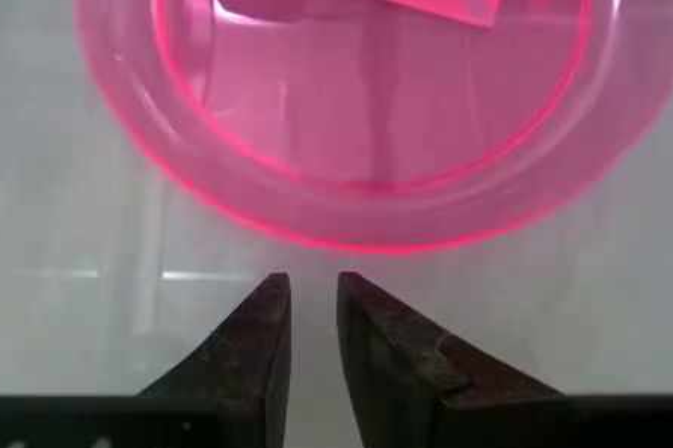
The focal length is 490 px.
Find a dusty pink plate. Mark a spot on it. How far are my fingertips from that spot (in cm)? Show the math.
Where the fingertips would meet: at (314, 301), depth ~ 11.0 cm
Dusty pink plate: at (384, 89), depth ~ 14.3 cm
Forward = object depth - fingertip depth = 14.3 - 11.0 = 3.3 cm
Right of the fingertips ~ 2.3 cm
Down from the fingertips ~ -5.6 cm
Straight-line distance = sqrt(forward**2 + right**2 + down**2) = sqrt(3.3**2 + 2.3**2 + (-5.6)**2) = 6.9 cm
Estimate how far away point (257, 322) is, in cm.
7.9
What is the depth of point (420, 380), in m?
0.06
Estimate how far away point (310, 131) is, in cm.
14.2
